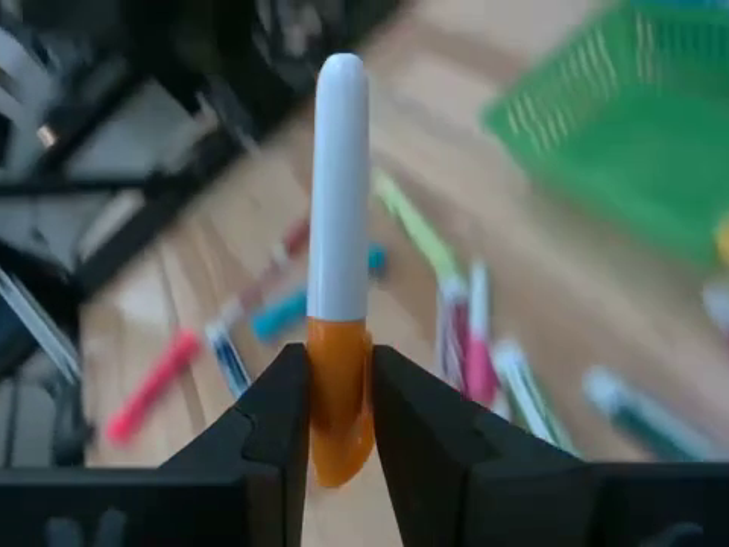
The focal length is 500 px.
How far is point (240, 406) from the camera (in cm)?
7.5
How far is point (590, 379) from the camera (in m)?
0.24
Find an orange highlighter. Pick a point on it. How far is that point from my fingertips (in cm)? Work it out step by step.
Where the fingertips would meet: at (340, 362), depth: about 10.9 cm
Orange highlighter: at (339, 339), depth: about 9.7 cm
Forward = object depth - fingertip depth = 9.7 - 10.9 = -1.2 cm
Right of the fingertips: about -0.1 cm
Down from the fingertips: about -0.6 cm
Straight-line distance = sqrt(forward^2 + right^2 + down^2) = sqrt((-1.2)^2 + (-0.1)^2 + (-0.6)^2) = 1.3 cm
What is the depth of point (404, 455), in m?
0.08
